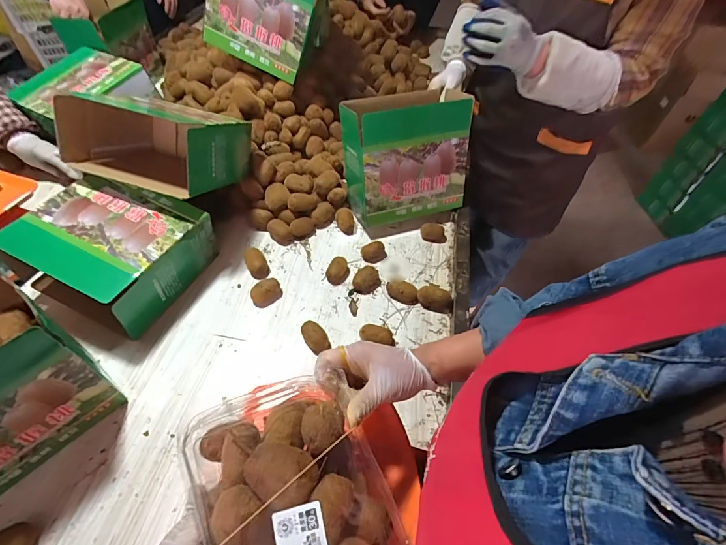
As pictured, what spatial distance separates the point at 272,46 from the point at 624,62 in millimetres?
787

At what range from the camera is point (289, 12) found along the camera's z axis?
0.95 metres

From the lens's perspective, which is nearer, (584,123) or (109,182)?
(109,182)

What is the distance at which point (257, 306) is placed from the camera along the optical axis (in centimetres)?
73.3

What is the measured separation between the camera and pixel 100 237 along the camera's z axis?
0.65 m

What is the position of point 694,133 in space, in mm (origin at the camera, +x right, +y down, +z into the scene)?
(1162, -486, 1337)

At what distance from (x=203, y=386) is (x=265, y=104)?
0.74 meters

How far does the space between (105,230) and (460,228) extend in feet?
2.24

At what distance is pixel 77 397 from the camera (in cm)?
53.0

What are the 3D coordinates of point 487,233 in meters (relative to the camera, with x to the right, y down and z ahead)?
(0.405, -0.124, 1.237)

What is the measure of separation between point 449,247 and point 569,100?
385mm

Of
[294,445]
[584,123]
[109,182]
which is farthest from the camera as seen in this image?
[584,123]

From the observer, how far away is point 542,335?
31.1 cm

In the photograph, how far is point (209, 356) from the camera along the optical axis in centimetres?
66.5

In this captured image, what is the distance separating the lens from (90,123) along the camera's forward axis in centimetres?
70.5

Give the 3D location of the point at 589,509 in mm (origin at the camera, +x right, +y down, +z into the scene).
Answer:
(114, 119, 188)

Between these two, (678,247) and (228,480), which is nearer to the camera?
(678,247)

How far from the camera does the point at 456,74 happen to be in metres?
1.02

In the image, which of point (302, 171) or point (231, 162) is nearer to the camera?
point (231, 162)

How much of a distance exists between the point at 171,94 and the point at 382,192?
0.82 meters

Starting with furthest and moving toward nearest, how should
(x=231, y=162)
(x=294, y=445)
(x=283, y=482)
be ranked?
(x=231, y=162), (x=294, y=445), (x=283, y=482)

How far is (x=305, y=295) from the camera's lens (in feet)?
2.51

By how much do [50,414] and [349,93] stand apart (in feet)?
3.97
